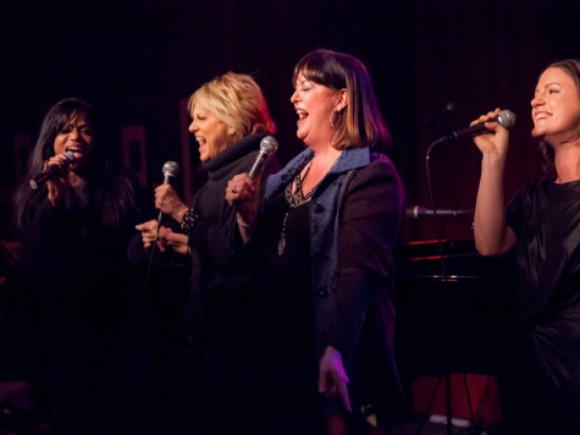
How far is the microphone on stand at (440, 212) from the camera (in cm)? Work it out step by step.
Endpoints: (406, 211), (472, 211)
Actual size ~ 32.0 cm
Size in the image = 472 - 406 = 66 px
Focal length ~ 820 px
Depth = focal length * actual size / size in the image = 820 * 32.0 / 66 = 397.6 cm
